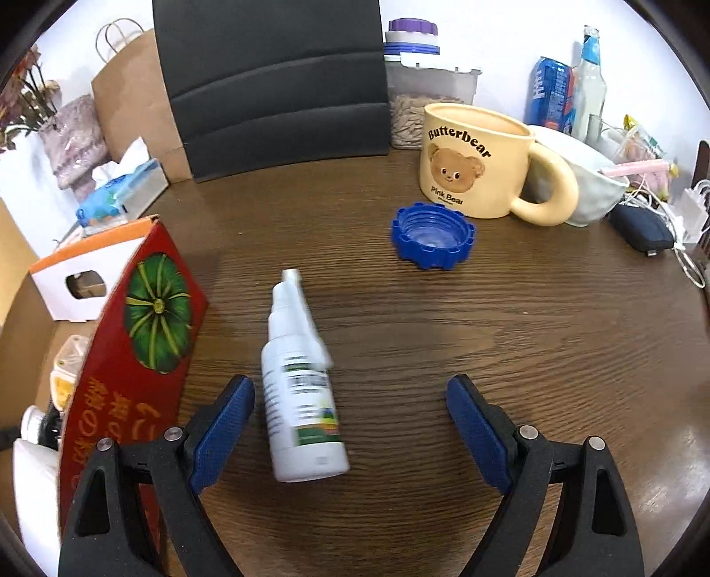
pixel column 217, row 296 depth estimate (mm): 168
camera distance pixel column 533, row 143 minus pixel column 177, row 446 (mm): 83
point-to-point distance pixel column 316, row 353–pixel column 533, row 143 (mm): 208
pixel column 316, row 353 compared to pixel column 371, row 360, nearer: pixel column 316, row 353
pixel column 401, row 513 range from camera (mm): 86
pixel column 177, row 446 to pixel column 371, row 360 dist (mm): 96
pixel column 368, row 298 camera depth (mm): 156
